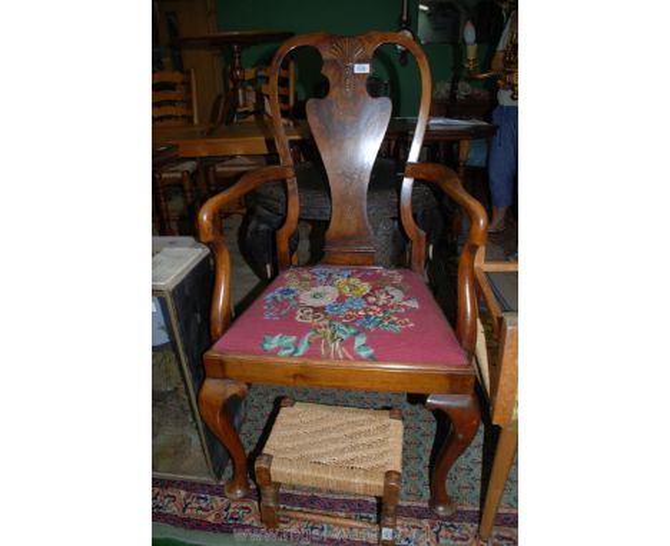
| farther from lens, the lamp @ (470,46) or the chair arm @ (467,249) | lamp |
| nearer the camera, the dark wooden cabinet or the spot at pixel (504,372) | spot at pixel (504,372) |
| the spot at pixel (251,436) z distance from camera (millimeters) | 1306 |
| the spot at pixel (345,229) z-depth (millimeters) | 1224 |
| the spot at pixel (241,345) depth estimate (millimeters) | 954 |
| spatial distance the chair arm @ (467,249) to the lamp @ (470,46) (millimeters) | 1233 |
